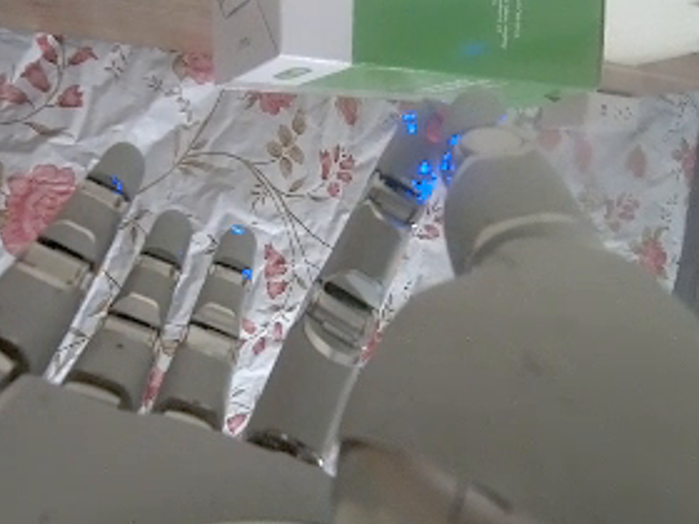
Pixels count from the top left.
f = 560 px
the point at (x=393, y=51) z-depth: 25.4cm
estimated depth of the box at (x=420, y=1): 26.0cm
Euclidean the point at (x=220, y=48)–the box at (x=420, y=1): 9.5cm
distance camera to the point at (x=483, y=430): 5.5cm
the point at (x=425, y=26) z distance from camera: 26.3cm
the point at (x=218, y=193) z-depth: 58.2cm
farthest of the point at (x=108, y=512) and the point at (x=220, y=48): the point at (x=220, y=48)
